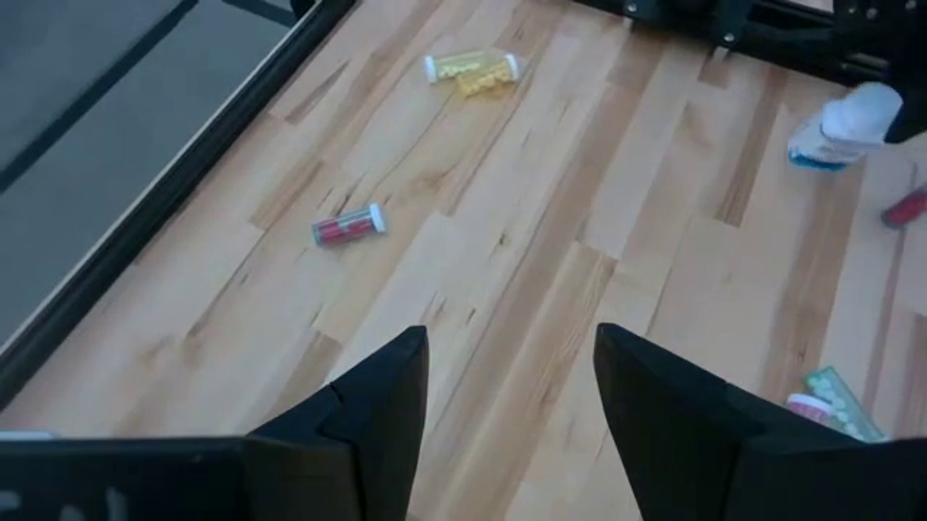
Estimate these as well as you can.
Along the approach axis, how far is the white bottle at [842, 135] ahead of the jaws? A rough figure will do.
Measured along the approach axis, the fingertips are short of the white bottle at [842, 135] by 0.29 m.
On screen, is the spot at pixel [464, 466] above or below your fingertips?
The spot at pixel [464, 466] appears below the fingertips in the 2D image.
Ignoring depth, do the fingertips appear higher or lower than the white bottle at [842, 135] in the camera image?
In the camera image, the fingertips appear lower than the white bottle at [842, 135].
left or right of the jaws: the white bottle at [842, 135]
From the hand's current position, the white bottle at [842, 135] is to the right.
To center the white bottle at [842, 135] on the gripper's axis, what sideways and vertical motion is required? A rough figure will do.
The alignment correction needed for the white bottle at [842, 135] in the end effector's frame is 0.29 m to the right and 0.03 m up.
